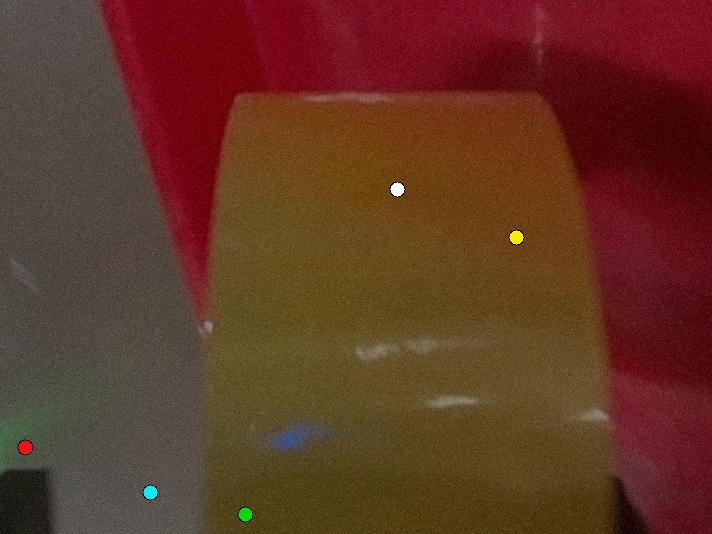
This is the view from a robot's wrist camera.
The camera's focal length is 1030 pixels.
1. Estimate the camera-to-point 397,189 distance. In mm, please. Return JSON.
{"value_mm": 133}
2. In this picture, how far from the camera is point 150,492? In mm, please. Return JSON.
{"value_mm": 537}
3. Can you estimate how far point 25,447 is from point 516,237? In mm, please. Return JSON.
{"value_mm": 679}
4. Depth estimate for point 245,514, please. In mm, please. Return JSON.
{"value_mm": 121}
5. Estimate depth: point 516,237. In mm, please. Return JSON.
{"value_mm": 128}
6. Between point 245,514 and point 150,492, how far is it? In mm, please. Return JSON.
{"value_mm": 434}
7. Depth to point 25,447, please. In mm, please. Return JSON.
{"value_mm": 746}
